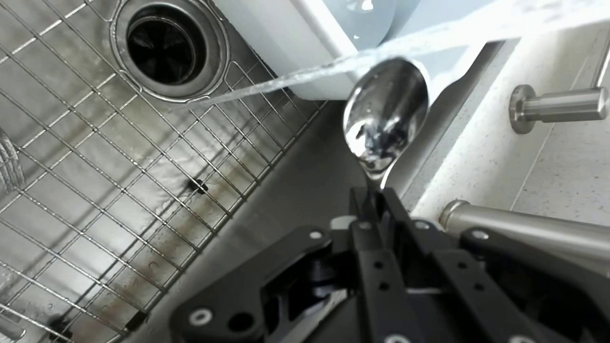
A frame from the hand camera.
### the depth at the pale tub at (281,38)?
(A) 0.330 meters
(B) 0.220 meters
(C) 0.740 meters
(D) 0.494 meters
(A) 0.330 meters

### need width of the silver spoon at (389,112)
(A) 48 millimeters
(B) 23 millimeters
(A) 48 millimeters

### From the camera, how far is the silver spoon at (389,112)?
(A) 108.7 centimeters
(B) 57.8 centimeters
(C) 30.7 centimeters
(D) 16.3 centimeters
(D) 16.3 centimeters

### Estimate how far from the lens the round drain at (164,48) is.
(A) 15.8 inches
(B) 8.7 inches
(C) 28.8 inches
(A) 15.8 inches

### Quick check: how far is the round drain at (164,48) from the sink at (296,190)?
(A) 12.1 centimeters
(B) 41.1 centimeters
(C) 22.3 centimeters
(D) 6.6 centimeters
(C) 22.3 centimeters

